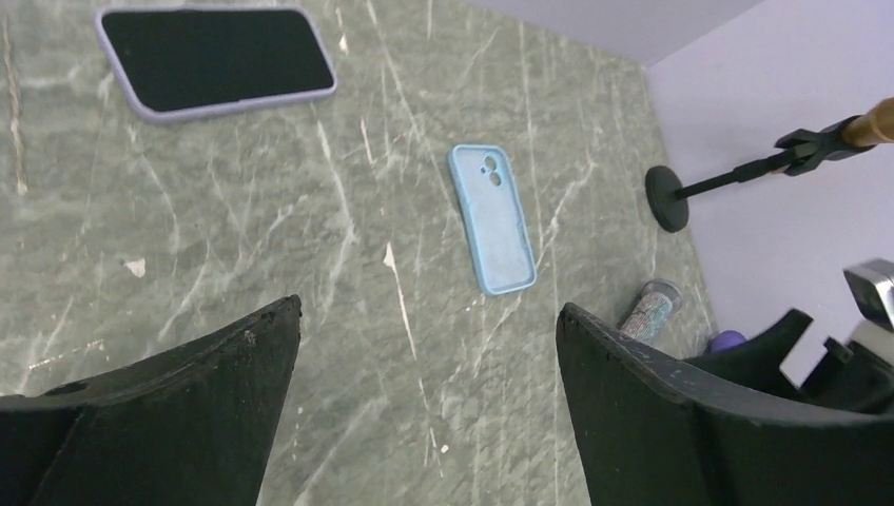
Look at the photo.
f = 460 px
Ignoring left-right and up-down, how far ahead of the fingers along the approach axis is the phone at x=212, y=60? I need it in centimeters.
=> 22.2 cm ahead.
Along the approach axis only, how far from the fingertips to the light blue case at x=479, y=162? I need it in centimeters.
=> 29.2 cm more.
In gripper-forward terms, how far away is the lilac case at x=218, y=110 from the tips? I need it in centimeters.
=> Close to 19.3 cm.
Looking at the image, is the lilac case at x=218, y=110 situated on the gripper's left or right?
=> Left, as far as I can tell.
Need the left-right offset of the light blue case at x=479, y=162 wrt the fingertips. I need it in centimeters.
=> I'd say 3.8 cm to the right.
